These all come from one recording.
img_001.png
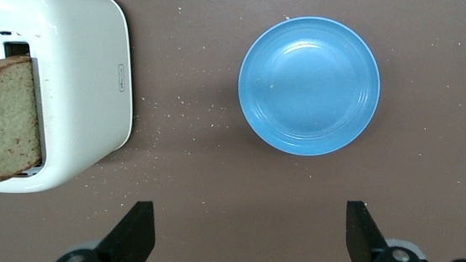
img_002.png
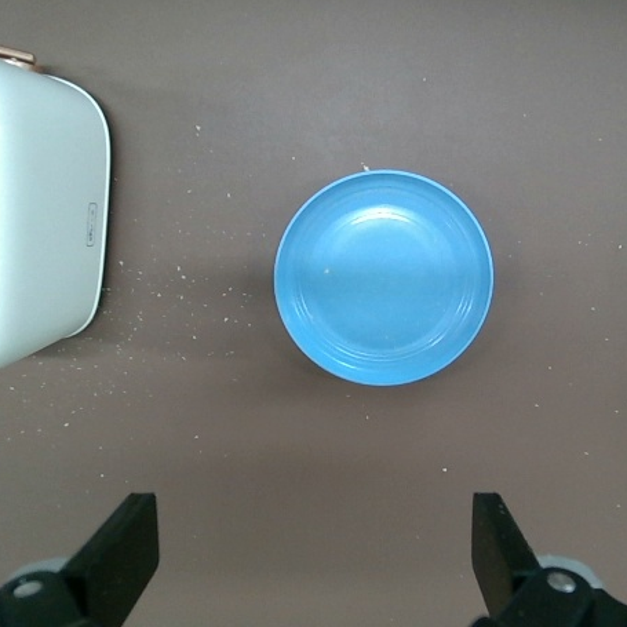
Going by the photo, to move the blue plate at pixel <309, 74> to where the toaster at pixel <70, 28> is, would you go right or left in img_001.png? Left.
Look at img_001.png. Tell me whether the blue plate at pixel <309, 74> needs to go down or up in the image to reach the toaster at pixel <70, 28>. Up.
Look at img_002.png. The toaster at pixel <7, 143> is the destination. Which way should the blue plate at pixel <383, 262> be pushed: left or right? Left.
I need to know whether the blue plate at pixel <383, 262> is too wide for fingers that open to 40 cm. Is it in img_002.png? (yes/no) No.
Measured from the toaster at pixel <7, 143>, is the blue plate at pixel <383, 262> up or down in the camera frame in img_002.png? Down.
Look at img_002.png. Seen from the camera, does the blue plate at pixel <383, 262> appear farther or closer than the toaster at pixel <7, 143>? Farther.
